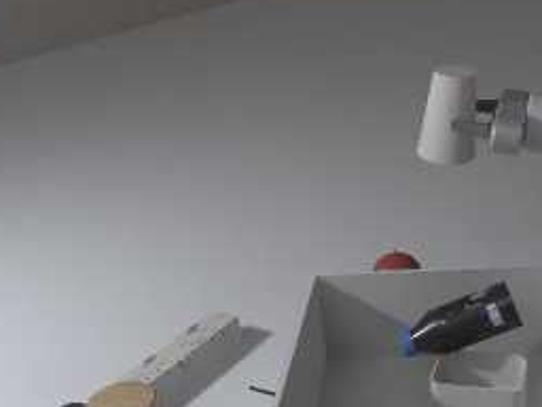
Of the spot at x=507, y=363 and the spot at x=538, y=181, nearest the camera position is the spot at x=507, y=363.
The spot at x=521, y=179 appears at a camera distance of 1.41 m.
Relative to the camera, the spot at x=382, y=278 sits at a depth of 0.87 m.
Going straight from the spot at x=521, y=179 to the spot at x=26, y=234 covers 0.97 m.
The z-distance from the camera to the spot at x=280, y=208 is 1.44 m.
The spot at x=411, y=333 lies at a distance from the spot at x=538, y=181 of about 0.69 m.
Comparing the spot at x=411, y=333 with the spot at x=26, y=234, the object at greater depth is the spot at x=26, y=234.
